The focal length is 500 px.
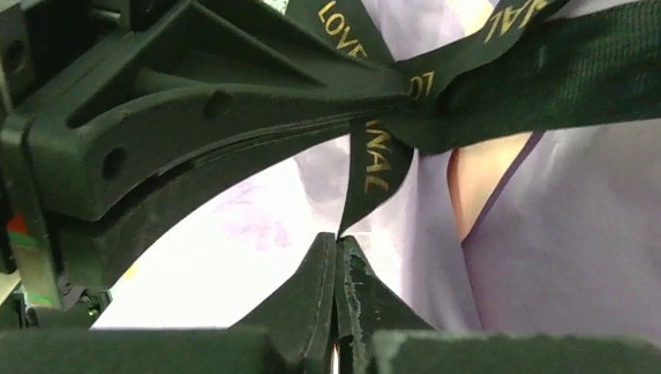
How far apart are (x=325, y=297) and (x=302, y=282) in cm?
1.1

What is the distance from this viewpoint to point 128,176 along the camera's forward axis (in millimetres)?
113

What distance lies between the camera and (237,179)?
0.496 feet

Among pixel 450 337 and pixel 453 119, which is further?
pixel 453 119

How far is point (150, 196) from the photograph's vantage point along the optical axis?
12.5 cm

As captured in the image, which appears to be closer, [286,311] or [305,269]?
[286,311]

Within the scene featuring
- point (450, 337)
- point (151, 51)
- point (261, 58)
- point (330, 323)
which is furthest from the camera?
point (261, 58)

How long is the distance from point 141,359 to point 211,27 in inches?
5.29

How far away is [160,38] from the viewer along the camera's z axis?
13.2cm

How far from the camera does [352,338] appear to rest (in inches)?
2.96

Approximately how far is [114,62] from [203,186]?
0.134 feet

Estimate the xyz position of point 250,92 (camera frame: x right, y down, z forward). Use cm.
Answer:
(-2.2, -2.5, 13.6)

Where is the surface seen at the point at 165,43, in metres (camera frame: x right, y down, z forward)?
(-0.045, -0.039, 0.135)

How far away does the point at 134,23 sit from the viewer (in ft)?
0.42

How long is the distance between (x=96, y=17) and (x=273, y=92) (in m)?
0.05

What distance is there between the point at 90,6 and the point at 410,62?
0.10 metres

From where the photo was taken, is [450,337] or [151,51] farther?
[151,51]

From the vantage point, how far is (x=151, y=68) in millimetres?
129

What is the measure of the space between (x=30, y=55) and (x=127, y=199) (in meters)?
0.04

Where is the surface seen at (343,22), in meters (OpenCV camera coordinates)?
(0.005, -0.064, 0.193)

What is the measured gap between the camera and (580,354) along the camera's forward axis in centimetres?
3.2

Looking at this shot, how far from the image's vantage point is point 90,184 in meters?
0.10

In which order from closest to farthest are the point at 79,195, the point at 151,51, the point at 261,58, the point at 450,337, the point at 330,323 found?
the point at 450,337
the point at 330,323
the point at 79,195
the point at 151,51
the point at 261,58
